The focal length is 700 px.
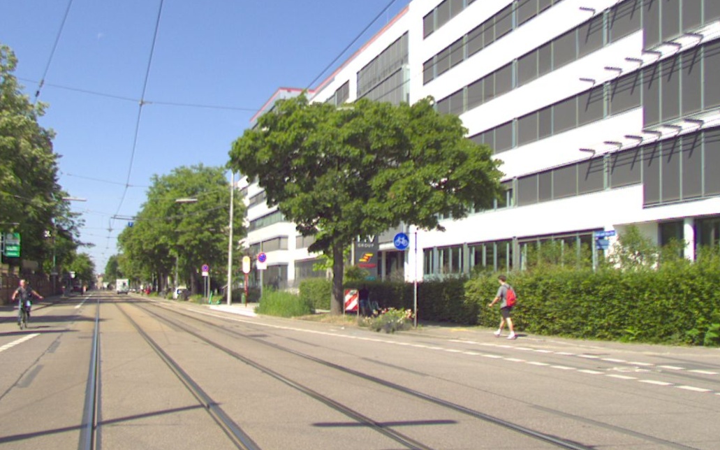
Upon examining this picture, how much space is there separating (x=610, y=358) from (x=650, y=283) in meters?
4.06

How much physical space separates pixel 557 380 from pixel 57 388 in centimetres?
803

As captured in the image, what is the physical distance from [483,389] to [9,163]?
54.7 m

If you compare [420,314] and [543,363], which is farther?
[420,314]

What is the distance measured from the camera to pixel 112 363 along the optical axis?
44.4 ft

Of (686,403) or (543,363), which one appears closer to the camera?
(686,403)

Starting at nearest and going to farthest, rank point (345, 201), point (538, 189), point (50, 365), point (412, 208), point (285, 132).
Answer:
point (50, 365)
point (412, 208)
point (345, 201)
point (285, 132)
point (538, 189)

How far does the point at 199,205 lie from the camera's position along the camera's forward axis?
60.4m

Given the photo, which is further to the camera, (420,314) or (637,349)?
(420,314)

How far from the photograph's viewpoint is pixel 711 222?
1121 inches

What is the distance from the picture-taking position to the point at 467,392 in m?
10.4

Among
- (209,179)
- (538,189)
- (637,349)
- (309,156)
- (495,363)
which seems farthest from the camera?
(209,179)

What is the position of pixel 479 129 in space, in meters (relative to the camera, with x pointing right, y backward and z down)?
(6.72, -41.96, -5.28)

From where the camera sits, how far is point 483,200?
87.6ft

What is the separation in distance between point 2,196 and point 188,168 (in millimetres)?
21199

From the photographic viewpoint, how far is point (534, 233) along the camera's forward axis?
36651 millimetres

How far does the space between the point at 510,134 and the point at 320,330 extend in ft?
61.2

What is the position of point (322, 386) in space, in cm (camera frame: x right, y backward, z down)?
(-59, -1084, 247)

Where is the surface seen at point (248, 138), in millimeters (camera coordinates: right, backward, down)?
(-4798, -29690, -3584)

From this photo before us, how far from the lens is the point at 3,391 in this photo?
31.3ft

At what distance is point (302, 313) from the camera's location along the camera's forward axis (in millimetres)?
33429

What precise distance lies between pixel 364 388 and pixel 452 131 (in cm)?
1826

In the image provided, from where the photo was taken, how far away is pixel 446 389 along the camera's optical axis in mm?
10741
